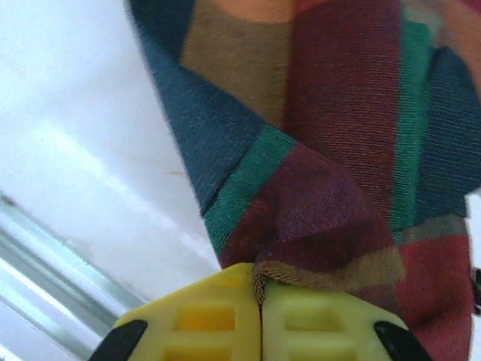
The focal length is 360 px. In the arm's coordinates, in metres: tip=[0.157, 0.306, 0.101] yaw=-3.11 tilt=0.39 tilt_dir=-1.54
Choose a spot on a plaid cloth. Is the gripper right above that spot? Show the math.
Plaid cloth: at (307, 56)
Spot straight below the gripper: (260, 208)
Error right in the picture ≈ 0.020 m
Error up in the picture ≈ 0.072 m
Picture right, in the arm's axes = (cos(yaw), sin(yaw)) = (cos(-3.11), sin(-3.11)) = (-1.000, -0.032)
Picture up, in the arm's axes = (-sin(yaw), cos(yaw)) = (0.032, -1.000)
Move = error right × picture right + error up × picture up = 0.020 × (-1.000, -0.032) + 0.072 × (0.032, -1.000) = (-0.018, -0.073) m
Goal = tip + move = (0.157, 0.306) + (-0.018, -0.073) = (0.139, 0.233) m
Distance to move = √((-0.018)² + (-0.073)²) = 0.075 m
Lined up (within 0.02 m)? 0.075 ≥ 0.02, so no
